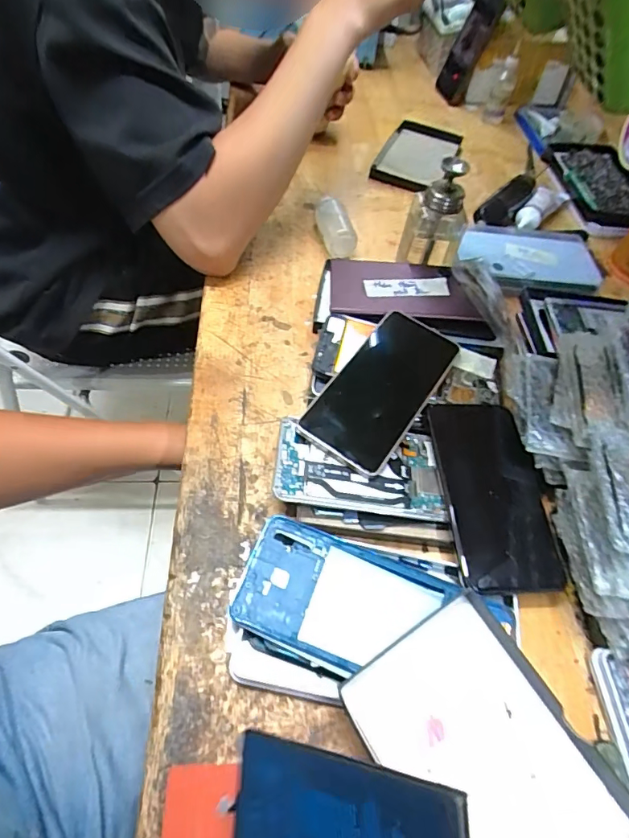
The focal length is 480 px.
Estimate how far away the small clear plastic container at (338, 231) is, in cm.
55.7
